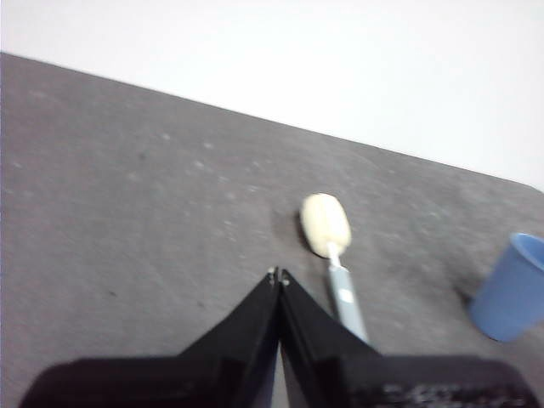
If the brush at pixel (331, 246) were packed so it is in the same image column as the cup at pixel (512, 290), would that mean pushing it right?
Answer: yes
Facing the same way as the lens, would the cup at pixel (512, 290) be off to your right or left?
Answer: right
